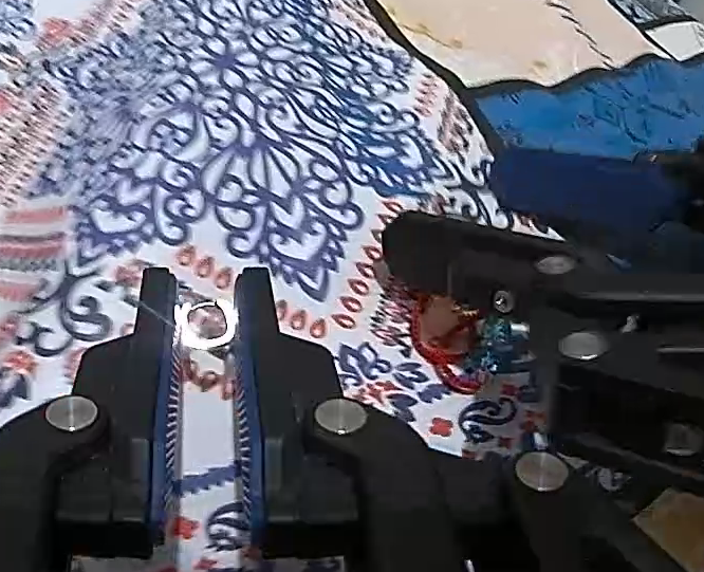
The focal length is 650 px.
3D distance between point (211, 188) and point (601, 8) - 255mm
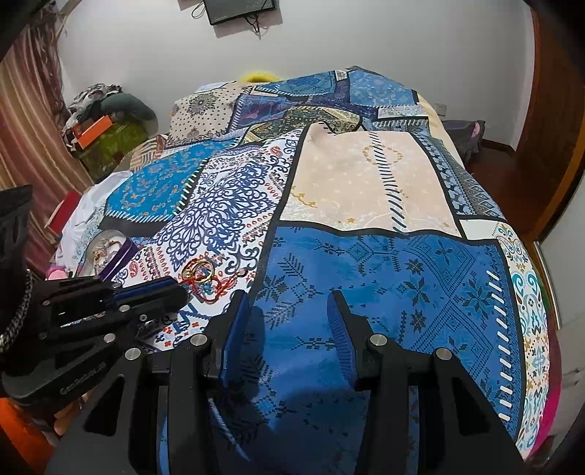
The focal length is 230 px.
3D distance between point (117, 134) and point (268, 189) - 1675mm
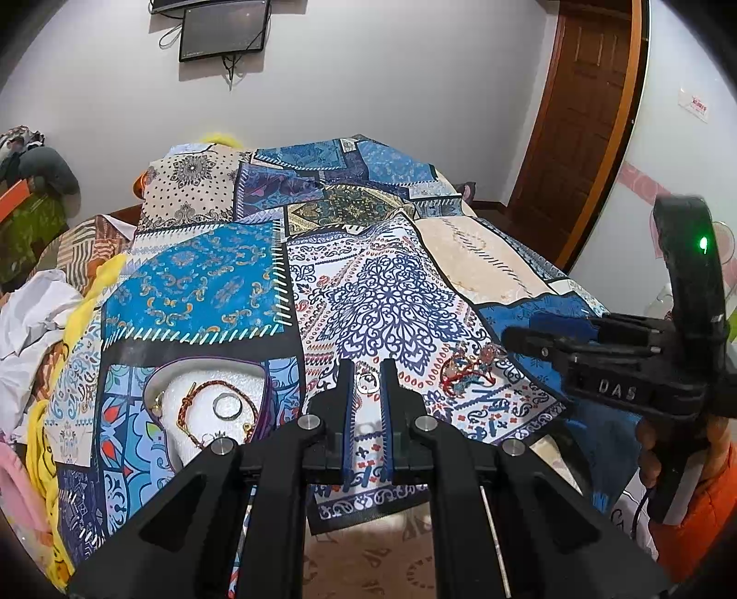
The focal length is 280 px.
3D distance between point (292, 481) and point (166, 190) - 629mm
